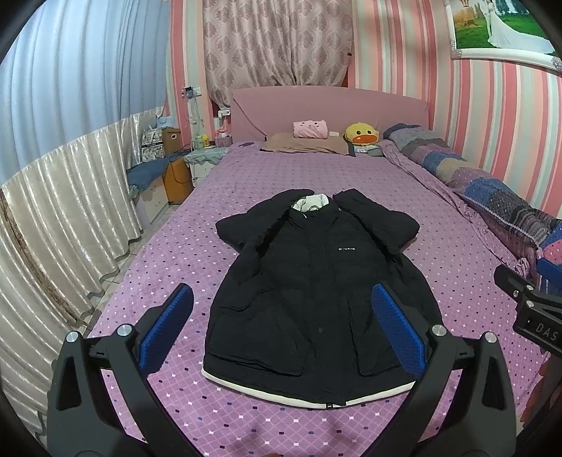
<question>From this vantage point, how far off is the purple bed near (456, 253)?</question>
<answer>615 mm</answer>
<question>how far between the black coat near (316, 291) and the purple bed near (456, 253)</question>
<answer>591 mm</answer>
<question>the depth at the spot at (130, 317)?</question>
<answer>440 mm</answer>
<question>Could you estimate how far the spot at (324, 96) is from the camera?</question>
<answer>1714 mm</answer>
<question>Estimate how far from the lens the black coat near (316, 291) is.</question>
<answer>500 mm</answer>
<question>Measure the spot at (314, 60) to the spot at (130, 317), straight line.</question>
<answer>2240 mm</answer>
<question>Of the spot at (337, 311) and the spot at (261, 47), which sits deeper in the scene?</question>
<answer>the spot at (261, 47)</answer>
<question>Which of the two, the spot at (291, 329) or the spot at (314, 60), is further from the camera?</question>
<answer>the spot at (314, 60)</answer>
